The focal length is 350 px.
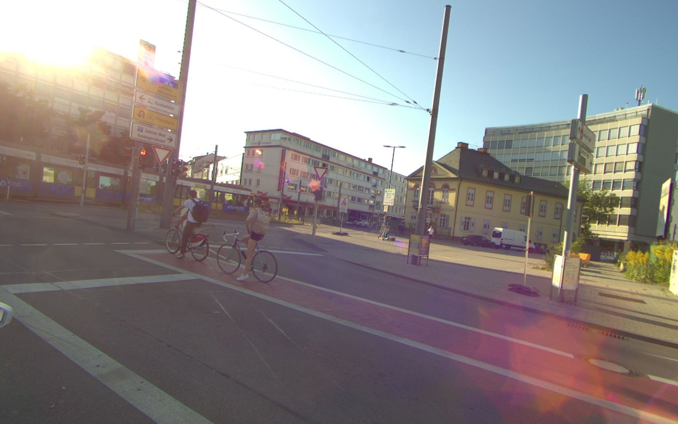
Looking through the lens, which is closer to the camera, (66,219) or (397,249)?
(66,219)

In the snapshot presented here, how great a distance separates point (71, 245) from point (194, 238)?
3.15m

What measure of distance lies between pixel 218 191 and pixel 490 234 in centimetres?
3945

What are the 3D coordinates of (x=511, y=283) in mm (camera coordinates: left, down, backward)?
(-6121, 2446, -12305)

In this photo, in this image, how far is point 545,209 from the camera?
184 ft

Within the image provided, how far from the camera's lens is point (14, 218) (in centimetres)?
1288

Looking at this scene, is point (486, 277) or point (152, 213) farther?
point (152, 213)

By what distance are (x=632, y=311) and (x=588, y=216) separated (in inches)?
2491

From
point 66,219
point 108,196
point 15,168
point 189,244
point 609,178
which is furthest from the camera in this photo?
point 609,178

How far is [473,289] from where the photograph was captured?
10278 mm

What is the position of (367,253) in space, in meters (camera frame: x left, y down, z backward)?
(-1.48, 2.08, -18.17)

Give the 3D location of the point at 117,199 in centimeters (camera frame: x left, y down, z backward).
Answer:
(1763, -95, -2785)

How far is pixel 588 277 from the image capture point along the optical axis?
17.9 metres

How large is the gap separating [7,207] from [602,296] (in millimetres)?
25217

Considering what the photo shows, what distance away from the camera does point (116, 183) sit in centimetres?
2769

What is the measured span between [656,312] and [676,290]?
6.54 m

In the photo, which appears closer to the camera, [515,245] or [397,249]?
[397,249]

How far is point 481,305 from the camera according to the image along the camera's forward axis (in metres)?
8.44

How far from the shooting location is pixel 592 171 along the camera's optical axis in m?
9.95

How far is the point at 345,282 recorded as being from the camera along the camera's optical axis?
900 centimetres

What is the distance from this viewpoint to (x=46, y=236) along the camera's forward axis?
987 centimetres

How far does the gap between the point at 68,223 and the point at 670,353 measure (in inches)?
717

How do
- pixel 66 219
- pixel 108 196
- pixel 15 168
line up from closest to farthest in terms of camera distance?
pixel 66 219
pixel 15 168
pixel 108 196
